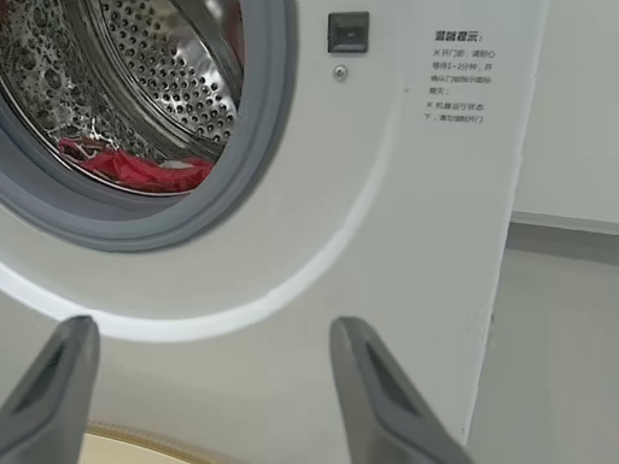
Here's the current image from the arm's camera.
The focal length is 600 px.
Identify whichever of pixel (112, 406) and pixel (550, 164) lies farther from the camera. Answer: Farther: pixel (550, 164)
Depth estimate for pixel (272, 34), please. Answer: 0.330 m or so.
How far off is pixel (13, 104) from whoever took this picture? Answer: About 0.498 m.
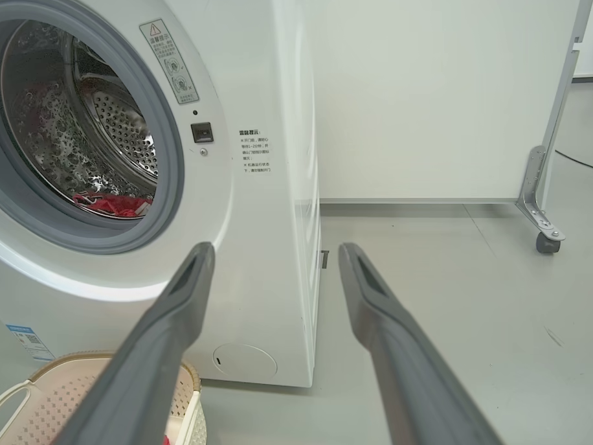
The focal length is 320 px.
Identify whichever of pixel (103, 391) and pixel (292, 61) lies farther from the camera. Answer: Farther: pixel (292, 61)
Depth estimate for pixel (206, 396), please. Answer: 0.532 m or so.
How far off is pixel (115, 244) from whoever took this picture? Answer: About 0.408 m.
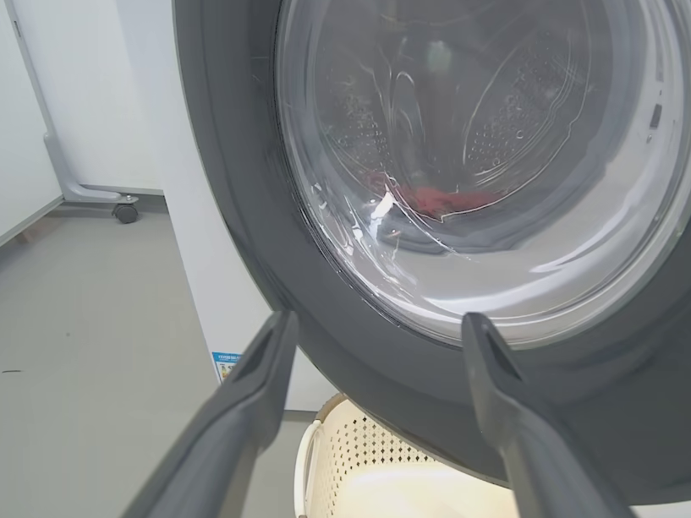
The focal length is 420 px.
Identify whichever of pixel (86, 464) and pixel (442, 51) lies farther from the camera. Answer: Farther: pixel (86, 464)
Depth estimate for pixel (101, 499), please. Answer: 0.518 m or so.
How far off is pixel (469, 517) from whoever took this picture? Answer: About 0.474 m.
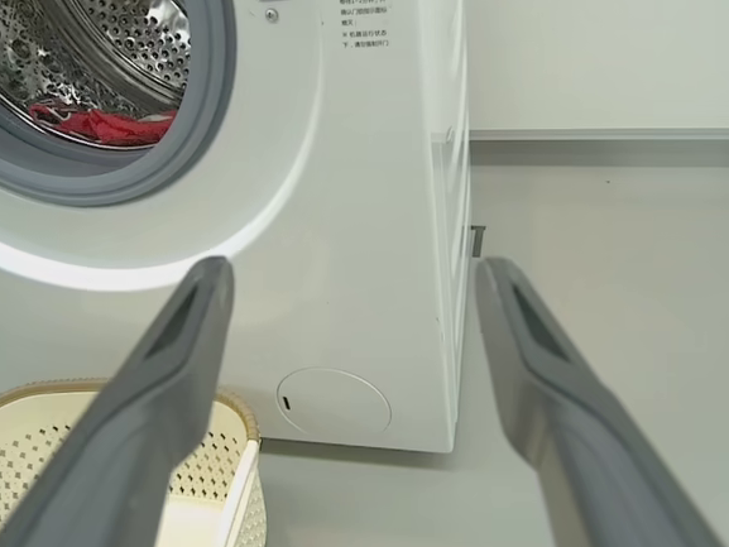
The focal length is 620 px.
Identify whichever of pixel (106, 23) and pixel (305, 412) lies farther from the camera. Answer: Farther: pixel (106, 23)
Depth estimate for pixel (594, 71), please. Answer: 0.907 m or so.
How far off is pixel (711, 404) from whoever took this picture? Answer: About 0.641 m.
